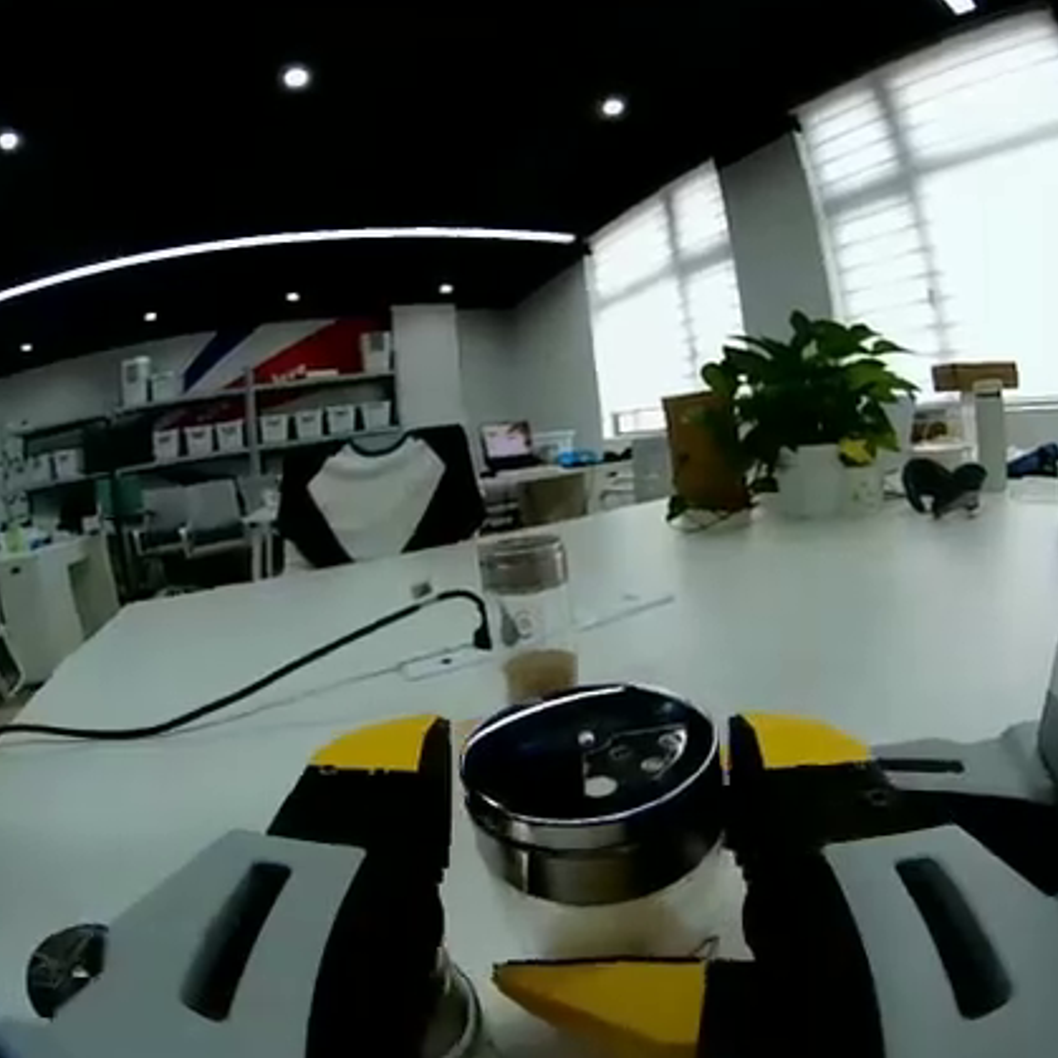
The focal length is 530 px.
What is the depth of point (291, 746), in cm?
29.4
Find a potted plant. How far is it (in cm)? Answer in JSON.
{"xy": [806, 397], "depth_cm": 84.7}
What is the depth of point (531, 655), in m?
0.31
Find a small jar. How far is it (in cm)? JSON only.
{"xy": [523, 569], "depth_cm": 30.2}
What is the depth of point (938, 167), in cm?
173.7
